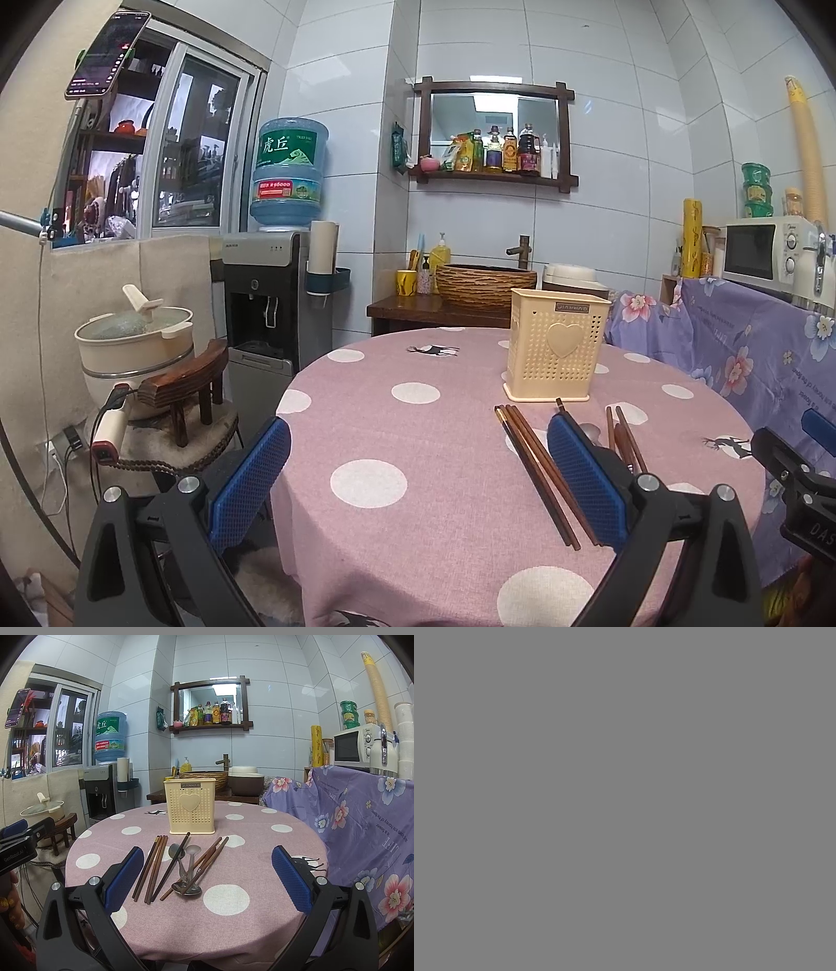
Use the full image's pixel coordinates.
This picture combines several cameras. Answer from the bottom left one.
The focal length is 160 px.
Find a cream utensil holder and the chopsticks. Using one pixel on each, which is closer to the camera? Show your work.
Cream utensil holder: at (190, 805), depth ~ 43.8 cm
Chopsticks: at (156, 868), depth ~ 28.7 cm
Depths: 28.7 < 43.8
Closer: chopsticks
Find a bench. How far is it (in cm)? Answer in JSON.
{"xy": [233, 924], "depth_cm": 16.3}
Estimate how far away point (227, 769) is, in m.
1.373
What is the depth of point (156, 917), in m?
0.173
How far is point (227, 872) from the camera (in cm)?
28.1
